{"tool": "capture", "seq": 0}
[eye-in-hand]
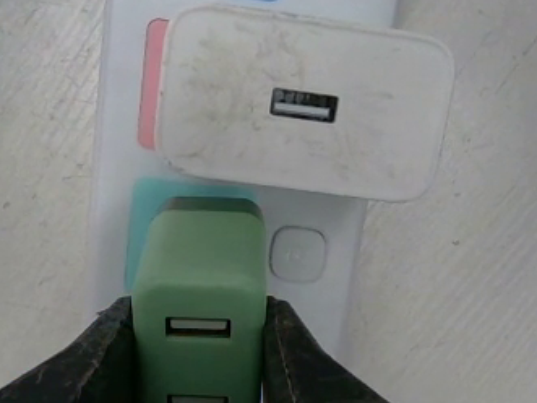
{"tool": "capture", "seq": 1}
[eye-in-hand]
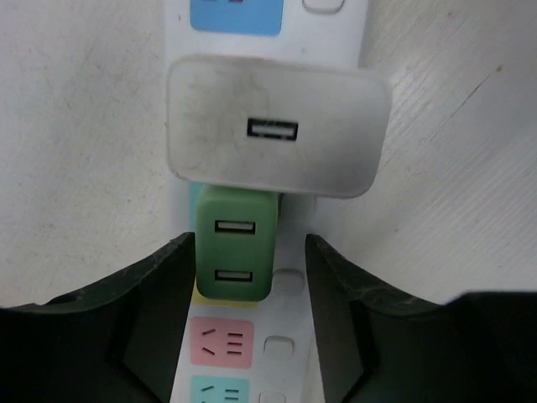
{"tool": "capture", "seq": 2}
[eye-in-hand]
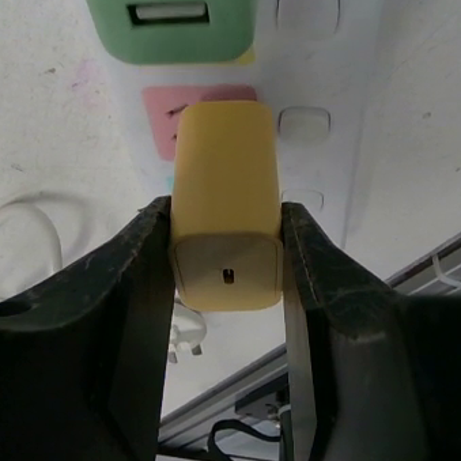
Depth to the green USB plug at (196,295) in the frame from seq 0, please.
The camera's distance to the green USB plug at (196,295) in the frame from seq 0 comes out to 12.1 cm.
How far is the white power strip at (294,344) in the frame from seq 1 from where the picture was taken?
The white power strip at (294,344) in the frame from seq 1 appears at a camera distance of 17.7 cm.
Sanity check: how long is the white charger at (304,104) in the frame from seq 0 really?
A ruler laid along the white charger at (304,104) in the frame from seq 0 would read about 5.3 cm.
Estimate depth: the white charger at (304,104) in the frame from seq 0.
The white charger at (304,104) in the frame from seq 0 lies at roughly 11.8 cm from the camera.
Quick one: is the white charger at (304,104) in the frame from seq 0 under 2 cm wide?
nope
